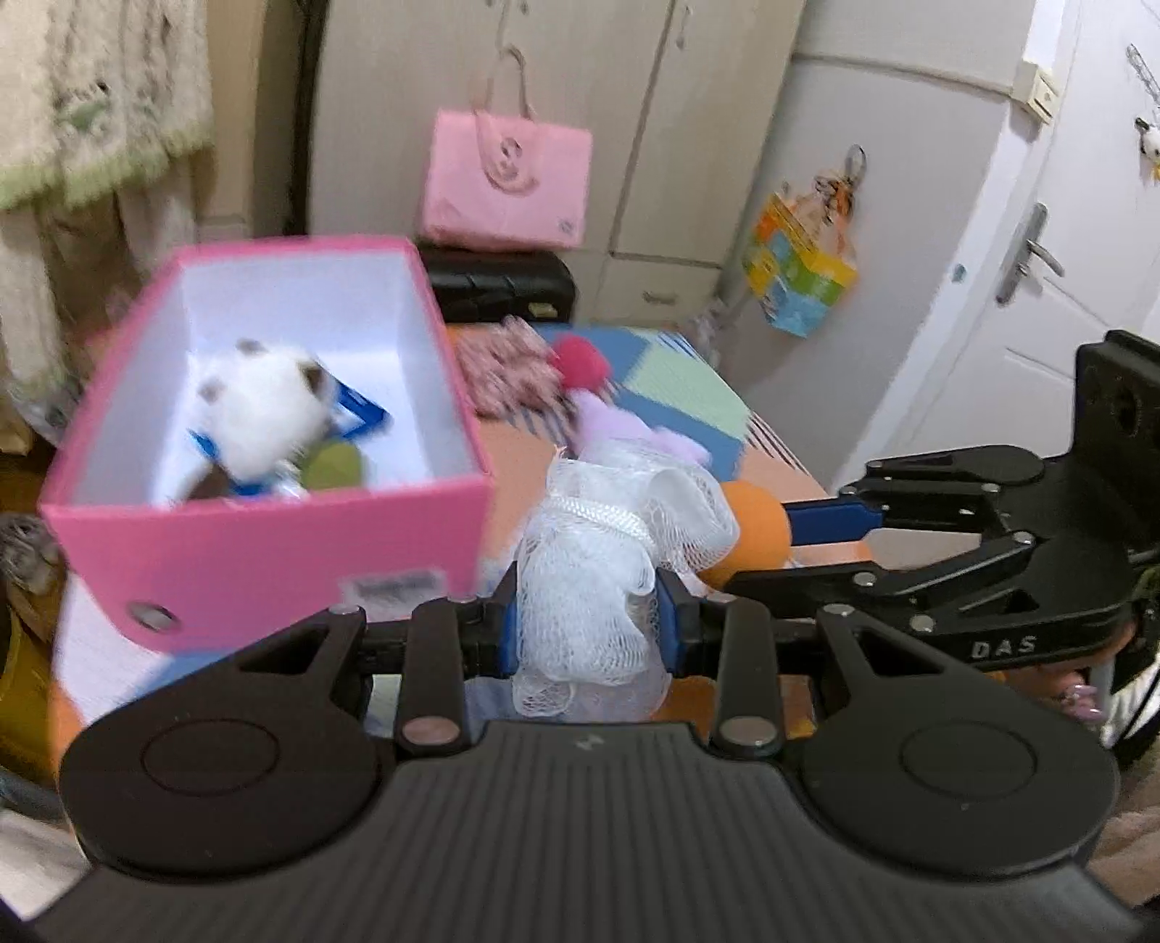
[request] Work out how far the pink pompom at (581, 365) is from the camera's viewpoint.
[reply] About 44.9 centimetres.
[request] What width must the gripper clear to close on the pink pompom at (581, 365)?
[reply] About 5.7 centimetres.
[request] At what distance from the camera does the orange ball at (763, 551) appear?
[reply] About 17.3 centimetres.
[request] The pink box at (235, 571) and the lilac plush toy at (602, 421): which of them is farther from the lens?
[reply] The lilac plush toy.
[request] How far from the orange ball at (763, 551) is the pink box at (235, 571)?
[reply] About 20.6 centimetres.
